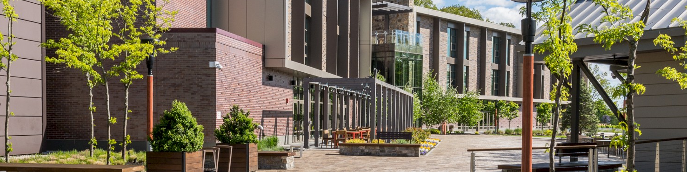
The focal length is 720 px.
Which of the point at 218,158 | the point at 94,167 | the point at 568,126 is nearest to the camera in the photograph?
the point at 94,167

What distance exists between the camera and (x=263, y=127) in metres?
25.8

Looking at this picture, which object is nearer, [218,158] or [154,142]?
[154,142]

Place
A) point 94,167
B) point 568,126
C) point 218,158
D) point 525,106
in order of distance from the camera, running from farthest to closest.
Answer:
point 568,126
point 218,158
point 94,167
point 525,106

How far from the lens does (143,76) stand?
2134 cm

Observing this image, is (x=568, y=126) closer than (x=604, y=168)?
No

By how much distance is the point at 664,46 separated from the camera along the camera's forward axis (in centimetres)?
985

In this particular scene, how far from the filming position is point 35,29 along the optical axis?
65.1ft

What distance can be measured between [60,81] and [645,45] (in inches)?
675

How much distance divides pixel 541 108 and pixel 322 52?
93.3ft

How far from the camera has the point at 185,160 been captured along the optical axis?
12258 millimetres

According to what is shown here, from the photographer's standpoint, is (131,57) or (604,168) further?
(131,57)

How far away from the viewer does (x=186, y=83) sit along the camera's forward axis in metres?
22.0

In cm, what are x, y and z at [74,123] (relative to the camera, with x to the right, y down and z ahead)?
(-807, 113, 2224)

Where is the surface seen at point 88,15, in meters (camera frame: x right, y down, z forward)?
(-5.45, -1.50, 15.83)

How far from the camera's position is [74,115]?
22.3 metres

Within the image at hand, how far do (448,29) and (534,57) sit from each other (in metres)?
42.8

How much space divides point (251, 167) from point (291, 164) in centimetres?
150

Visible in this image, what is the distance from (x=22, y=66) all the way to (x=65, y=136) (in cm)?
342

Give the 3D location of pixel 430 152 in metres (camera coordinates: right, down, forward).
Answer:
(3.10, 2.35, 25.42)

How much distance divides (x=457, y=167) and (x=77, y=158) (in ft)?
29.4

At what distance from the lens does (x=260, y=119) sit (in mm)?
26469

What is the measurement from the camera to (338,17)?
38400 millimetres
